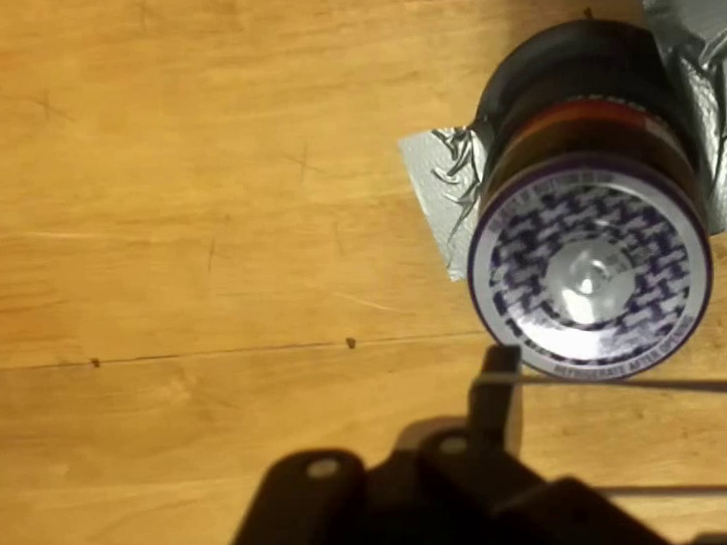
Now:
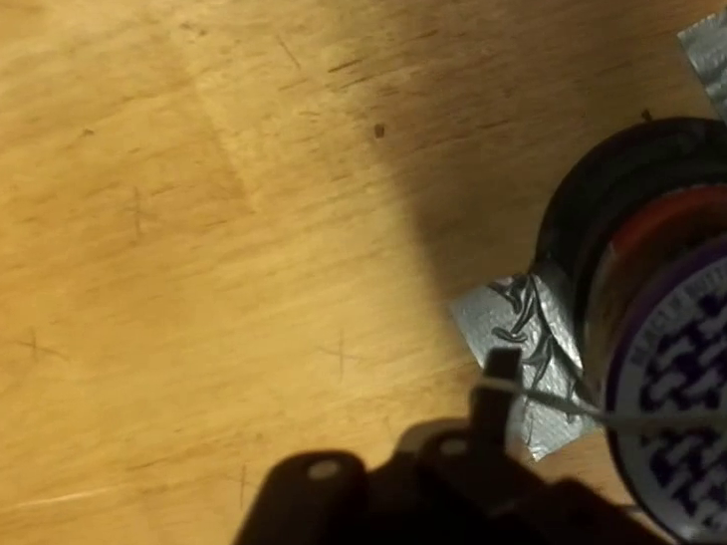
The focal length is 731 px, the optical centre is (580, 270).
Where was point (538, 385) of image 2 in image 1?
[462, 222]
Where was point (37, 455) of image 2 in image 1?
[43, 196]
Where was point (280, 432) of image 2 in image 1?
[246, 218]
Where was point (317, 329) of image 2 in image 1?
[286, 139]
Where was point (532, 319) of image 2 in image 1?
[466, 167]
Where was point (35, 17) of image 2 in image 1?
out of view
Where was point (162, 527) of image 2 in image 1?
[143, 274]
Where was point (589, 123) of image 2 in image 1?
[539, 10]
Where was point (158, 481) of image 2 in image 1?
[143, 237]
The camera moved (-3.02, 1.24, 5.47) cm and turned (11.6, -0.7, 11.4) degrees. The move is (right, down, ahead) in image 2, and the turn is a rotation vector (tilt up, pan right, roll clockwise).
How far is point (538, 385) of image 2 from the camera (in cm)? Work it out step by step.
Match in image 1: (462, 222)
Lens distortion: small
Without the rotation = (462, 222) rotated by (-11.6, 0.7, -11.4) degrees = (478, 393)
Shift in x = 478 − 538 = -60 px
Pixels from centre = 478 − 580 = -102 px
Depth = (focal length × move right − pixels from centre × move ahead) / shift = (731 × (-3.02) − (-102) × 5.47) / (-60) = (-2207.62 − (-557.94)) / (-60) = -1649.68 / (-60) = 27.5 cm
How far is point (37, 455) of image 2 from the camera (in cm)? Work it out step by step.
Match in image 1: (43, 196)
Lens distortion: small
Without the rotation = (43, 196) rotated by (-11.6, 0.7, -11.4) degrees = (60, 451)
Shift in x = 60 − 37 = 23 px
Pixels from centre = 60 − 580 = -520 px
Depth = (focal length × move right − pixels from centre × move ahead) / shift = (731 × (-3.02) − (-520) × 5.47) / 23 = (-2207.62 − (-2844.4)) / 23 = 636.78 / 23 = 27.7 cm
